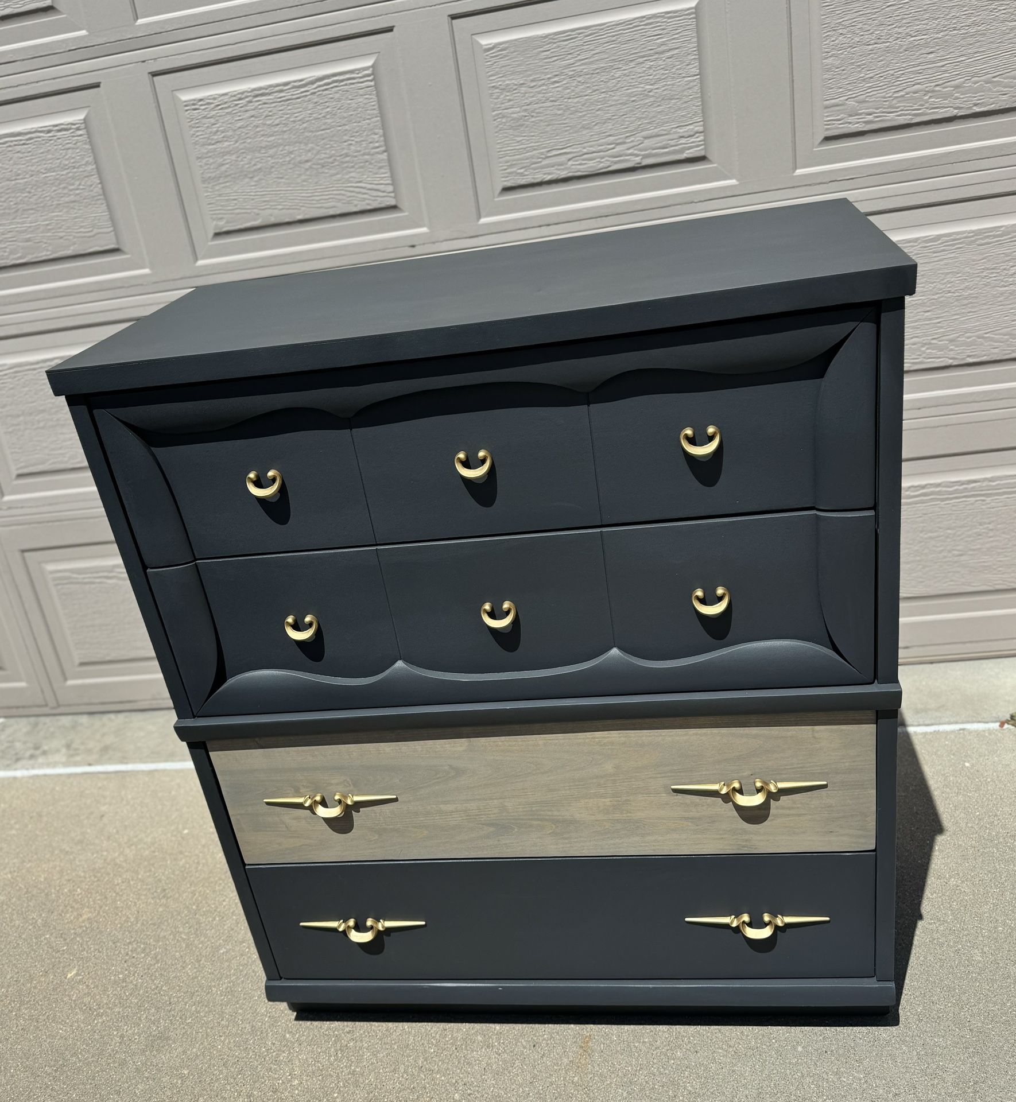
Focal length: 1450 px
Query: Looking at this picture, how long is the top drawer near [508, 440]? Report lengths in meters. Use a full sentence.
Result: Tip to tip, the top drawer near [508, 440] measures about 0.92m.
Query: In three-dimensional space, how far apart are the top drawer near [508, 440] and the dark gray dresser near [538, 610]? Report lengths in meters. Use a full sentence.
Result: In the real scene, the top drawer near [508, 440] and the dark gray dresser near [538, 610] are separated by 0.23m, point to point.
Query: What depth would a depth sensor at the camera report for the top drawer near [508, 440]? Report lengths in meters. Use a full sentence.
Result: The distance from the camera to the top drawer near [508, 440] comes out to 1.75m.
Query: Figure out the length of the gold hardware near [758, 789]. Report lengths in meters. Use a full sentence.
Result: The object referred to as the gold hardware near [758, 789] is roughly 0.20m long.
